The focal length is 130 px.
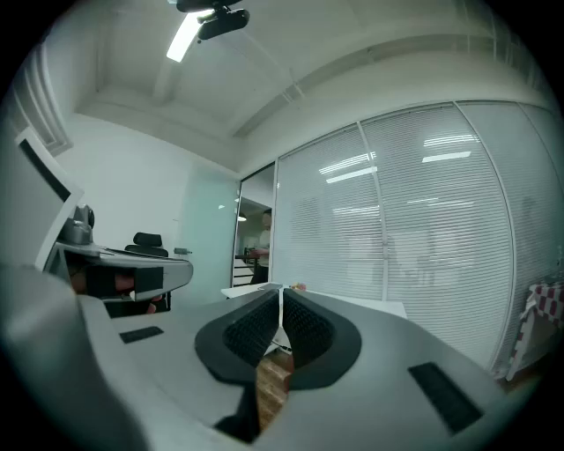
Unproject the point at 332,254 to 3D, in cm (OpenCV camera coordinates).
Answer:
(43.8, 25.8, 108.8)

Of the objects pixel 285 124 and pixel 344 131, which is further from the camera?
pixel 285 124

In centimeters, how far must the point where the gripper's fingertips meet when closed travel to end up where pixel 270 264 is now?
146.5

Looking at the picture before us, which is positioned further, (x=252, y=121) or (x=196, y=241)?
(x=252, y=121)

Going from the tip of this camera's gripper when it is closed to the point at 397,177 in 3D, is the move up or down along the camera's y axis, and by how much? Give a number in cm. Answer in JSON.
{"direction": "up", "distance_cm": 42.4}

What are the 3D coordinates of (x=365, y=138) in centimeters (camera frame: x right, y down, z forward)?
(80.7, -82.9, 102.9)

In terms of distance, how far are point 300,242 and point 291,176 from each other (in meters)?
0.835

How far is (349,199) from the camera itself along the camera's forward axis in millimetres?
1081

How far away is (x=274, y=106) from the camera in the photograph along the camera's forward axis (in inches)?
83.54

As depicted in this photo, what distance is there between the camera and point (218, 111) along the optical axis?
2.079m

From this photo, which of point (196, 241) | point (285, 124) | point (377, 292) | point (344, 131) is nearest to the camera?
point (377, 292)

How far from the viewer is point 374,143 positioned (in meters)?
0.974

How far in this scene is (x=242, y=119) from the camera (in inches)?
88.33

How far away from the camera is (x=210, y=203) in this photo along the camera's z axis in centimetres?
194.4

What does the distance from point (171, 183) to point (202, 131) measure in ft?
4.451

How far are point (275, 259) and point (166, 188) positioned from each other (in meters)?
1.757

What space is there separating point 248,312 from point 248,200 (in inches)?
97.19

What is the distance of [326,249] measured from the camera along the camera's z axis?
1132 mm

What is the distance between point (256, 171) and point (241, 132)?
145.4 cm

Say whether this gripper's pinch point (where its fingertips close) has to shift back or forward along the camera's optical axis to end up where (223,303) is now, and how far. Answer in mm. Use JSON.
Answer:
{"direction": "back", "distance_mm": 30}

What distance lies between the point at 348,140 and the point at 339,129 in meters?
0.212

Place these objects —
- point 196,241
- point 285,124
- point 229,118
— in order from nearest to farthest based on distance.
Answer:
1. point 196,241
2. point 285,124
3. point 229,118

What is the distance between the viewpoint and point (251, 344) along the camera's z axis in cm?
6.5

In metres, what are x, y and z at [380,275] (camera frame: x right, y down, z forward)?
(0.722, 0.375, 0.809)

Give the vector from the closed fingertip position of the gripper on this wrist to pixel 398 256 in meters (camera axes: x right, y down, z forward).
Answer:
(0.829, 0.176, 0.635)

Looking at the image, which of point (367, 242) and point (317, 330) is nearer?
point (317, 330)

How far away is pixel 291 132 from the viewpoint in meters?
1.785
